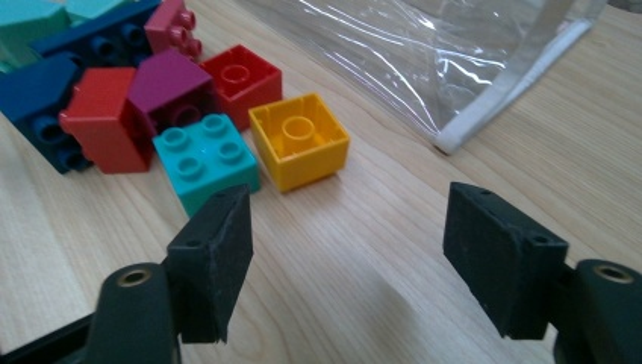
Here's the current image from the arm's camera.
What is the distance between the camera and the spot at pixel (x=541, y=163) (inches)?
Roughly 6.4 in.
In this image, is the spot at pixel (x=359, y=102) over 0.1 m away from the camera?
Yes.
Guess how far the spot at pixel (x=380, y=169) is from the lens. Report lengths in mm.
It's 155 mm away.
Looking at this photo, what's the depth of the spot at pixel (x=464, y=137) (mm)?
It's 157 mm away.
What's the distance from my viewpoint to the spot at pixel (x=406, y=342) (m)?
It's roughly 0.111 m from the lens.
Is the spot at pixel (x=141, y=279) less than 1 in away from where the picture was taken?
No.
